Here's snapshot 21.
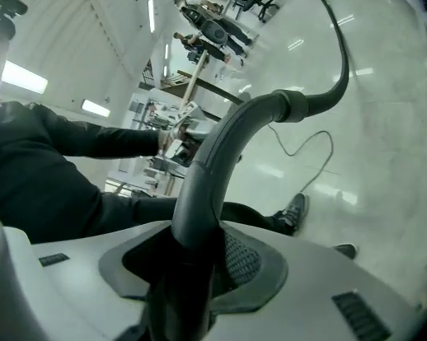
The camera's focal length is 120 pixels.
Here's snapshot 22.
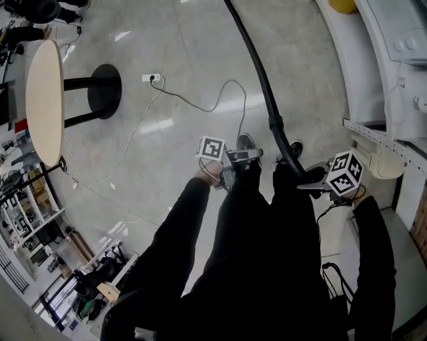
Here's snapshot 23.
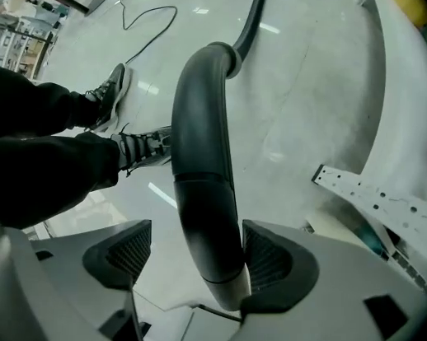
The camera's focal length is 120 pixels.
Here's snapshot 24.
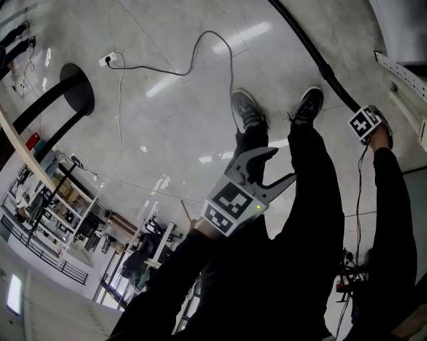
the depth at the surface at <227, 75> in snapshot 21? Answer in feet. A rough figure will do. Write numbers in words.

eight feet

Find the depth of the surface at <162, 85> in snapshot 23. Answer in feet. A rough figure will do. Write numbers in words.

one foot

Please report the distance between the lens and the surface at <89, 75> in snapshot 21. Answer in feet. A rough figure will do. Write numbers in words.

four feet

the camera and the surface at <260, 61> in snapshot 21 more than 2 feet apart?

yep

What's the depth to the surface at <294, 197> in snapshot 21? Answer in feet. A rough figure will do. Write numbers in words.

two feet

